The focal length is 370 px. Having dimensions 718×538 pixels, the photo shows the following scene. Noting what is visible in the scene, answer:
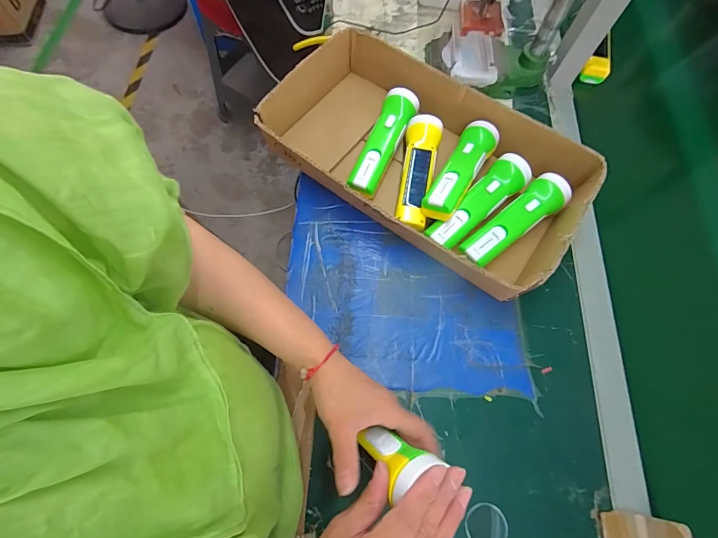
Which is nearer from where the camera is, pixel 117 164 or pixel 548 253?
pixel 117 164

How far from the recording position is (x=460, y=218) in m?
0.50

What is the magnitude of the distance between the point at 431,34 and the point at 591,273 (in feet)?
1.64

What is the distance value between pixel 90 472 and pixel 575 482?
0.48 metres

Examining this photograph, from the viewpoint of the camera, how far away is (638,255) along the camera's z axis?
1066 mm

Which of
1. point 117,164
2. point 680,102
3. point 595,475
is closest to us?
point 117,164

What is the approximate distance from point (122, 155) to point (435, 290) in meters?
0.39

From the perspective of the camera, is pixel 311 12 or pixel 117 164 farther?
pixel 311 12

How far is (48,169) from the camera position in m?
0.16

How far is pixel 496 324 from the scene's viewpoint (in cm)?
48.4

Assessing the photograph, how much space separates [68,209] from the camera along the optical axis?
0.562 ft

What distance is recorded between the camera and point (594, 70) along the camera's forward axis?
2.175ft

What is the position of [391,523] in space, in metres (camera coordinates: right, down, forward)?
(0.022, 0.174, 0.246)

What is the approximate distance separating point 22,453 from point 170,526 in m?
0.09

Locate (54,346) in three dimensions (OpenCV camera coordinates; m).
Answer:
(-0.133, 0.034, 0.157)

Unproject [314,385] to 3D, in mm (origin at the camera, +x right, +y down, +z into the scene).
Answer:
(-41, 106, 329)

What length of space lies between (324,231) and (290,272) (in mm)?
77

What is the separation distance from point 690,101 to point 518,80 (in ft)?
2.17

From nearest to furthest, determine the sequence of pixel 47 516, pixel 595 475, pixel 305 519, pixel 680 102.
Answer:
pixel 47 516 < pixel 305 519 < pixel 595 475 < pixel 680 102

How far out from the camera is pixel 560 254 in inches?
17.31

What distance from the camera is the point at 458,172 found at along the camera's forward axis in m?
0.50

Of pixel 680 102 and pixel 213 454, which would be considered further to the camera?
pixel 680 102

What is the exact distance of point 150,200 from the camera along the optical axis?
0.21m
